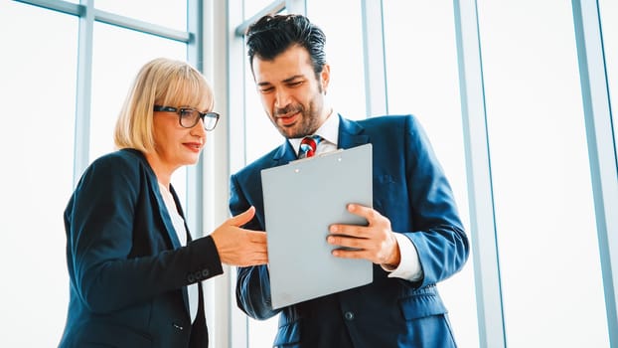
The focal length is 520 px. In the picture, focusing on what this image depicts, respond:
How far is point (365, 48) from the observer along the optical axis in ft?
8.83

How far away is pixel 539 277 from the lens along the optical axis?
1.95 meters

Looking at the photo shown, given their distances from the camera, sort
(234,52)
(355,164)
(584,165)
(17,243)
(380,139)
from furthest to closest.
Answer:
(234,52) → (17,243) → (584,165) → (380,139) → (355,164)

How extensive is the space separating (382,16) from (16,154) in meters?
2.45

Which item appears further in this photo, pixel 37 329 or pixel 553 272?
pixel 37 329

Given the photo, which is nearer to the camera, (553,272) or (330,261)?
(330,261)

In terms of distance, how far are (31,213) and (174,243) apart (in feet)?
7.99

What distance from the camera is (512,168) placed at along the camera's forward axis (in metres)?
2.06

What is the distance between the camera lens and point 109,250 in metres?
1.23

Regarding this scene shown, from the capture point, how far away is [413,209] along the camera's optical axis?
139 centimetres

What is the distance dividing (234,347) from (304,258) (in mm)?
2740

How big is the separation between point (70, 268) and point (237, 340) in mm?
2544

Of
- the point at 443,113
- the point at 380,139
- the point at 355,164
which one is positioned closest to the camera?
the point at 355,164

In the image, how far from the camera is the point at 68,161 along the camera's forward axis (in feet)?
11.6

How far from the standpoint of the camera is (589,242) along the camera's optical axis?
175cm

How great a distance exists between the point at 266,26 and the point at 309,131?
38 centimetres

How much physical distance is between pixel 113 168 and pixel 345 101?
6.00 feet

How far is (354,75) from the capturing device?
2953 mm

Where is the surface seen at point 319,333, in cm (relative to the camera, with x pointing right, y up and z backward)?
(3, -41, -133)

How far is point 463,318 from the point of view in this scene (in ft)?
7.26

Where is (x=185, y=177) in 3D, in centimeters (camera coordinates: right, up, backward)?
(-97, -3, -411)

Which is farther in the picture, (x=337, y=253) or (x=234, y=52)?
(x=234, y=52)

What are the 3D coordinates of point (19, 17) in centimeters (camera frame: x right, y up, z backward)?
(-194, 105, -351)
